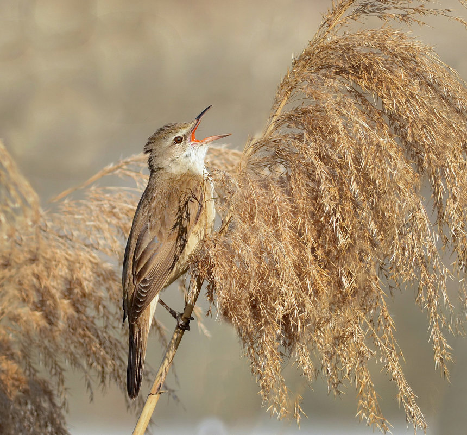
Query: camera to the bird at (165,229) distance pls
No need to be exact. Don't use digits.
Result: Forty-six centimetres
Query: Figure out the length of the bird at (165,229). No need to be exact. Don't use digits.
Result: Eighteen centimetres
